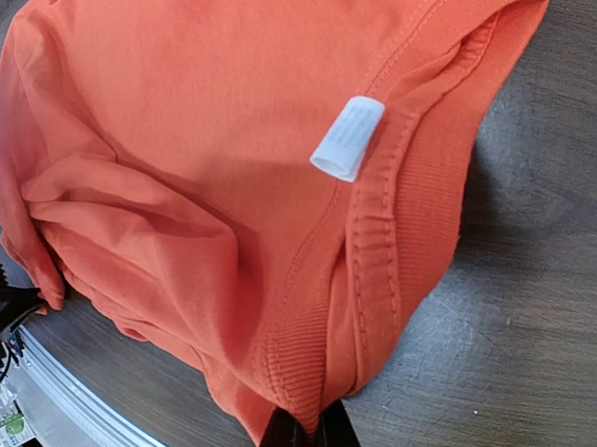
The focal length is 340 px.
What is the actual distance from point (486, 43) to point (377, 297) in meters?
0.102

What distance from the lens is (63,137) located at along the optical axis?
0.221m

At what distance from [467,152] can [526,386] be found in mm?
119

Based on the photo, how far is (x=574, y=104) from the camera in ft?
0.321

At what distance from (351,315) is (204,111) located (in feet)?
0.423

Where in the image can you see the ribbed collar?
[377,268]

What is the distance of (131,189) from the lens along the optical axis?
7.28 inches

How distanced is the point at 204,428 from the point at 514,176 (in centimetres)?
26.8

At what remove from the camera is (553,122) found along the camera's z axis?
4.08 inches

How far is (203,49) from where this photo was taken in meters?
0.157

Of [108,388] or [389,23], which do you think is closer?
[389,23]

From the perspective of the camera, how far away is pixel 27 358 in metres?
0.414

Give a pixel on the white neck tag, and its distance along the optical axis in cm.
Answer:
(347, 137), 10.1 cm

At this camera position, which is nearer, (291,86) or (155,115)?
(291,86)

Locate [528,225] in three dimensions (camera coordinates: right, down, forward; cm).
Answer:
(9.3, 0.1, 11.6)

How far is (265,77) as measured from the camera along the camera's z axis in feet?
0.483

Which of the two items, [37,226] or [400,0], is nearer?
[400,0]

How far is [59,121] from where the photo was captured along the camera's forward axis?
22.0cm

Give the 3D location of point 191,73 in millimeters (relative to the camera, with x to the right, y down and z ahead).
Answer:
(-57, -80, 163)
